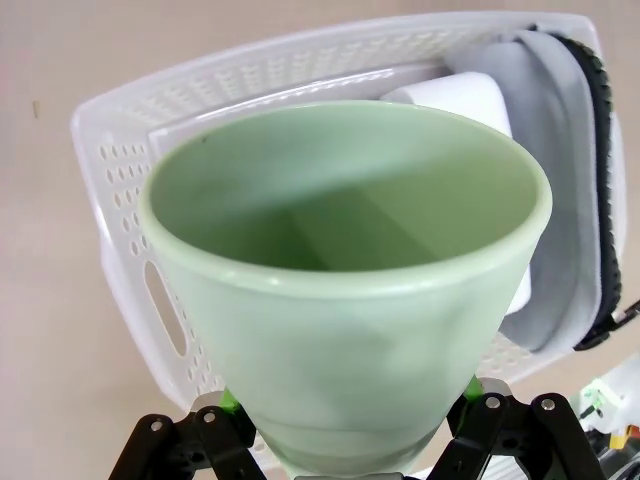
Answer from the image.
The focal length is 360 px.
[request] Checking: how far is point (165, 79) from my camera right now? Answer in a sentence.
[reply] Relative to the camera, point (165, 79) sits at a depth of 0.130 metres.
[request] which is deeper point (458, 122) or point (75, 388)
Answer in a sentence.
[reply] Ranking point (458, 122) and point (75, 388) by depth, the farther comes out as point (75, 388).
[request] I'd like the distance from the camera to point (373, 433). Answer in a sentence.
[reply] The distance between the lens and point (373, 433) is 0.077 metres.
